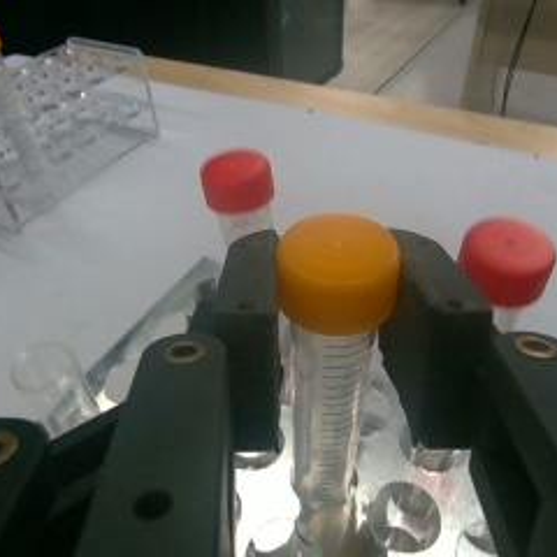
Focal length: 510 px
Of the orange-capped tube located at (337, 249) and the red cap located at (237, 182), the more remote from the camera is the red cap.
